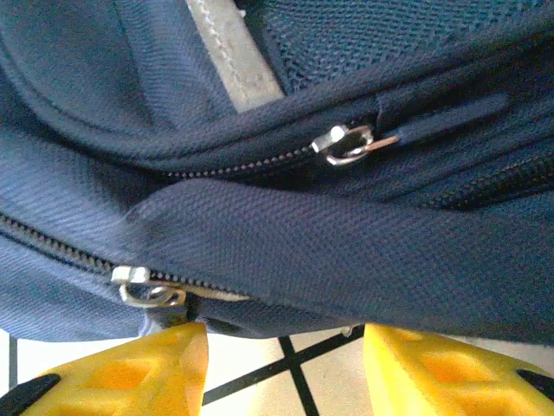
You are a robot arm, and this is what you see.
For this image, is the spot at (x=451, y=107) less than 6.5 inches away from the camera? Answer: yes
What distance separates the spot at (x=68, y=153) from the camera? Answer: about 2.8 inches
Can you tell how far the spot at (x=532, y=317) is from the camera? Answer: about 2.4 inches
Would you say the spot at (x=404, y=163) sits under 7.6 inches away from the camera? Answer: yes
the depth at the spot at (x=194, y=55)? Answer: about 3.1 inches
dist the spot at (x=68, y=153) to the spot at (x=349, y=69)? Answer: about 2.4 inches
